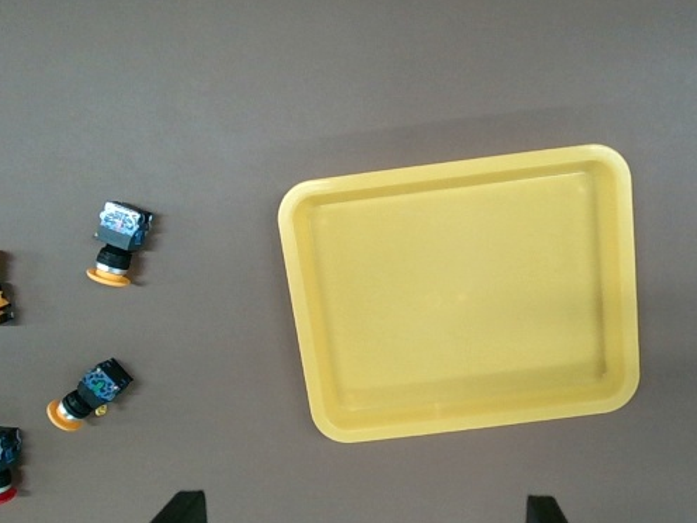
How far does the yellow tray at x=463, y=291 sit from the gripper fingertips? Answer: I estimate 404 mm.
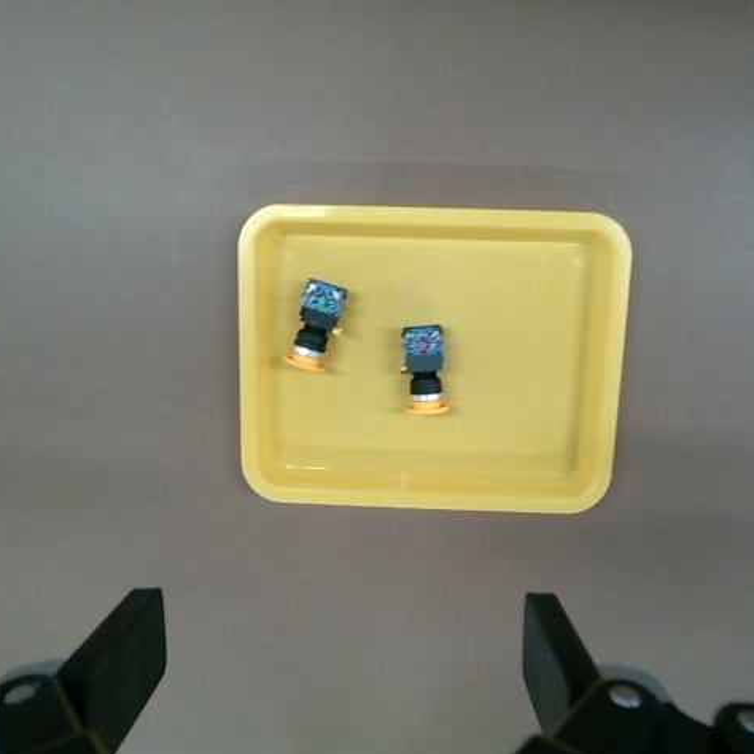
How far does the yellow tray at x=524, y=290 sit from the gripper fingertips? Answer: I estimate 432 mm.
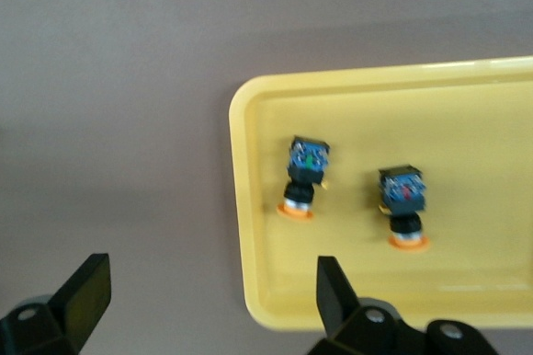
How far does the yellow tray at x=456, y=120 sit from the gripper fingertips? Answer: I estimate 295 mm.
